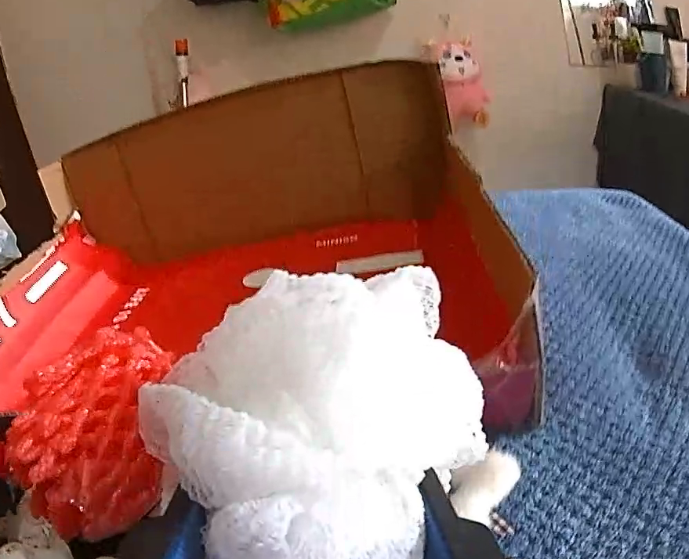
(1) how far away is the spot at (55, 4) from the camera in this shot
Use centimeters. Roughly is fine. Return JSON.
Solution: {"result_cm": 116}
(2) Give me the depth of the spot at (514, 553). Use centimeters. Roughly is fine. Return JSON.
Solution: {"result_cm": 14}
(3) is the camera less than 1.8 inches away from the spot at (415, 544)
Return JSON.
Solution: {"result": false}
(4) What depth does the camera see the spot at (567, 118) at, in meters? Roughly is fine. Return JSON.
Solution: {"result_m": 1.20}
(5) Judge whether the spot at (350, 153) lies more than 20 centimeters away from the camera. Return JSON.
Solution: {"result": true}
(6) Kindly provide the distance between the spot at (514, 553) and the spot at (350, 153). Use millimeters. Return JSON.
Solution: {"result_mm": 324}
